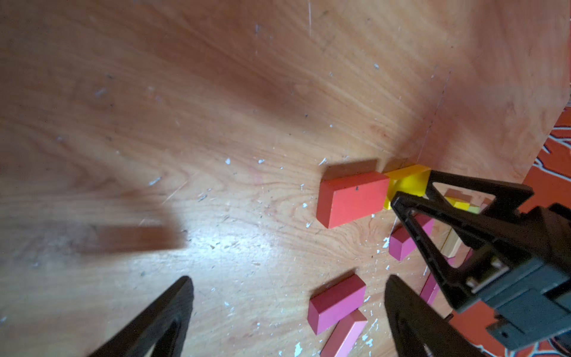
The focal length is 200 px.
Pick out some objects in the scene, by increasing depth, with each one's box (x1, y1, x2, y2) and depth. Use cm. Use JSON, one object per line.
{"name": "red block", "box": [316, 172, 390, 228], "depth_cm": 13.8}
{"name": "pink block", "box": [308, 275, 366, 335], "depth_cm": 17.6}
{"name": "pink block", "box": [320, 310, 367, 357], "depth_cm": 21.7}

